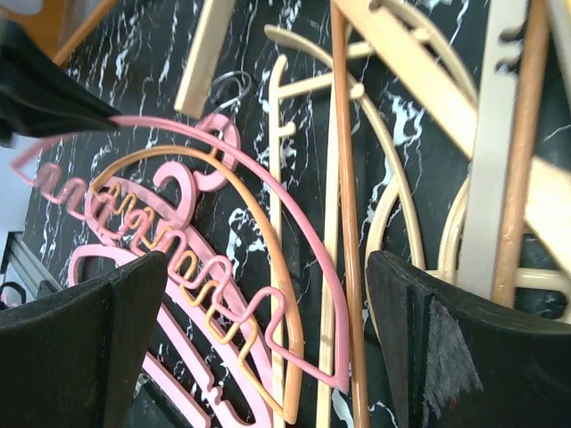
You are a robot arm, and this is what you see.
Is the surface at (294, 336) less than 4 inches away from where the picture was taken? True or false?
False.
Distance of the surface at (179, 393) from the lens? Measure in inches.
13.3
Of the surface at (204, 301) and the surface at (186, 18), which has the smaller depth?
surface at (204, 301)
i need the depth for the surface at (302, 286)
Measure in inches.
11.0
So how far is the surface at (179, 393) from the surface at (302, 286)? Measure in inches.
6.9
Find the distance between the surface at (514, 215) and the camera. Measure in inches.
6.5
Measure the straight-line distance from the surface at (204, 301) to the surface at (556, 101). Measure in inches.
12.1
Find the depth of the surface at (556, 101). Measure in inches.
7.4
